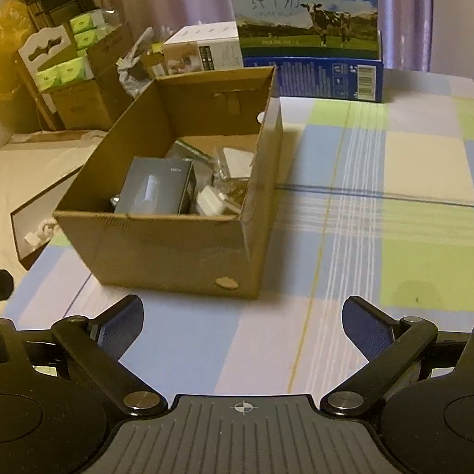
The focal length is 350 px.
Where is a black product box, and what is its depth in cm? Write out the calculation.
Pixel: (156, 190)
Opposite edges: (123, 186), (193, 188)
Size in the image = sqrt((193 - 123)^2 + (188 - 186)^2) = 70 px
Real size ≈ 8.6 cm
Depth = focal length * real size / size in the image = 350 * 8.6 / 70 = 43.0 cm
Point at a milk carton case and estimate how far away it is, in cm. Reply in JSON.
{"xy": [306, 4], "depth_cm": 53.0}
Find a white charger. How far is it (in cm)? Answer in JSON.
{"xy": [214, 200], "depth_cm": 40.4}
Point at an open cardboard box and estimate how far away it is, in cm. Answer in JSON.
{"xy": [169, 253], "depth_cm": 33.5}
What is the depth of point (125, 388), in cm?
6.1
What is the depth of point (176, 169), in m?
0.406
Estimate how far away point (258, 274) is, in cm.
37.2
